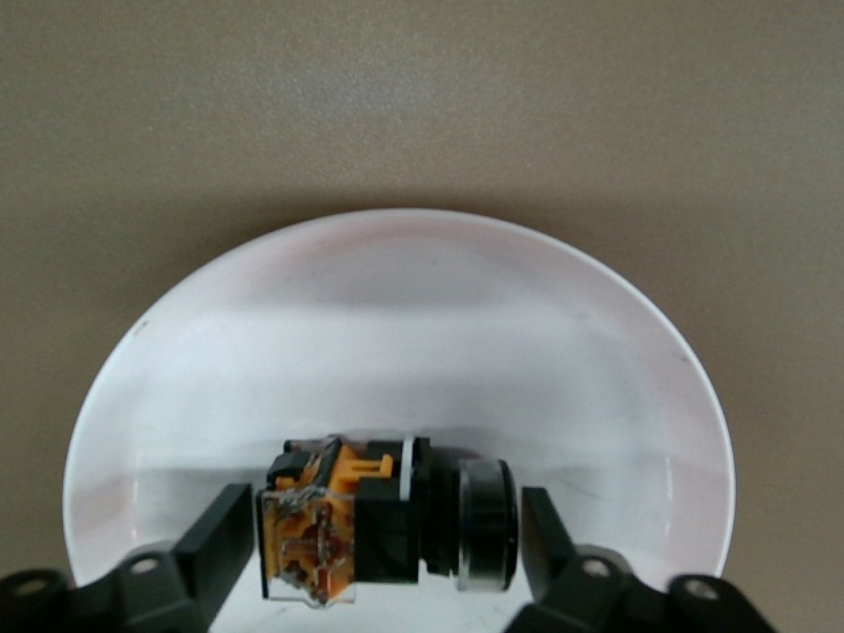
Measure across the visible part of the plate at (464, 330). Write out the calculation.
Actual size ≈ 16.2 cm
Edge pixels: (88, 395), (717, 400)
Apparent size = √((717 − 88)² + (400 − 395)²) = 629 px
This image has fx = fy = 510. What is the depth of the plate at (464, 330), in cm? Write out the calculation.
Depth = focal length × actual size ÷ apparent size = 510 × 16.2 ÷ 629 = 13.1 cm
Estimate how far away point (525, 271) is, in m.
0.135
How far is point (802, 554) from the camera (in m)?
0.174
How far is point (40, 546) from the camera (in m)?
0.161
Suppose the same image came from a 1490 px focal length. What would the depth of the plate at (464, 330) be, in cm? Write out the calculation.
Depth = focal length × actual size ÷ apparent size = 1490 × 16.2 ÷ 629 = 38.4 cm
